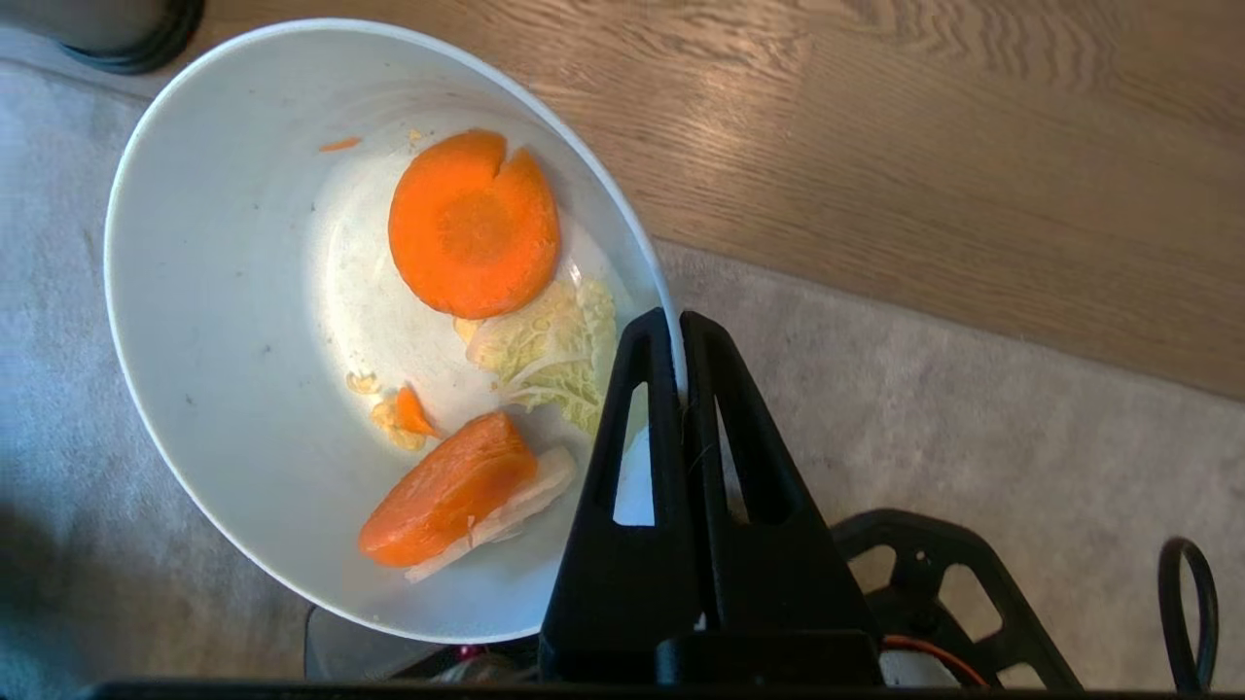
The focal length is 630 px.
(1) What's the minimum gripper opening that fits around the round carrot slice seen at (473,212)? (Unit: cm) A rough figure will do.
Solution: Roughly 4 cm
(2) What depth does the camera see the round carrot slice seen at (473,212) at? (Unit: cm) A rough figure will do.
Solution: Roughly 14 cm
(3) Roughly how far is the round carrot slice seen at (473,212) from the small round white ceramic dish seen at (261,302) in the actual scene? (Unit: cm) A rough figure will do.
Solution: Roughly 6 cm
